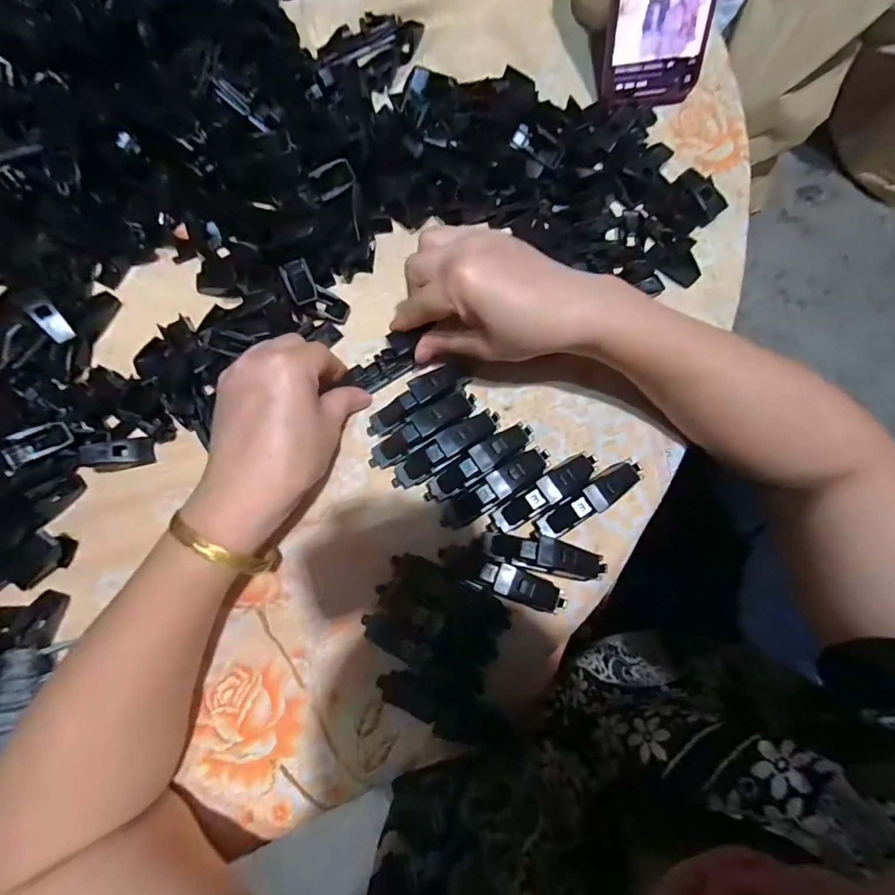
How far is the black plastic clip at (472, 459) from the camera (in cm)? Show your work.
Opposite edges: (424, 498), (529, 428)
Physical span ≈ 8.4 cm
Apparent span = √((529 - 424)² + (498 - 428)²) = 126 px
Focal length ≈ 420 px
Distance from the camera = focal length × physical span / apparent span = 420 × 8.4 / 126 = 28.0 cm
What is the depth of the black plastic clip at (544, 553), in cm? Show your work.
Opposite edges: (483, 540), (606, 568)
Physical span ≈ 7.9 cm
Apparent span = √((606 - 483)² + (568 - 540)²) = 126 px
Distance from the camera = focal length × physical span / apparent span = 420 × 7.9 / 126 = 26.3 cm
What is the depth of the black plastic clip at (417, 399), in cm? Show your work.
Opposite edges: (367, 427), (464, 365)
Physical span ≈ 7.8 cm
Apparent span = √((464 - 367)² + (427 - 365)²) = 115 px
Distance from the camera = focal length × physical span / apparent span = 420 × 7.8 / 115 = 28.5 cm
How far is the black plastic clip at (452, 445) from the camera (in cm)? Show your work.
Opposite edges: (393, 484), (495, 413)
Physical span ≈ 8.4 cm
Apparent span = √((495 - 393)² + (484 - 413)²) = 124 px
Distance from the camera = focal length × physical span / apparent span = 420 × 8.4 / 124 = 28.5 cm
